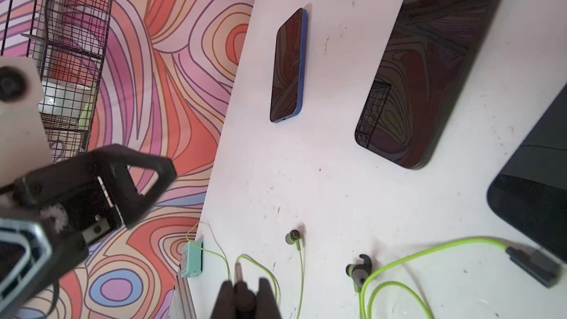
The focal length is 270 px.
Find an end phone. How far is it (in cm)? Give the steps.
Position in the image: (288, 63)
Edge pixels: (285, 119), (293, 13)
Size in the image = sqrt((293 - 285)^2 + (119 - 13)^2) = 106 px
Actual size: about 15.4 cm
Distance = focal length * actual size / size in the image = 270 * 15.4 / 106 = 39.2 cm
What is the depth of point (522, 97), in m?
0.16
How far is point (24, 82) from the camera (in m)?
0.19
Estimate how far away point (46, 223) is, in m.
0.14
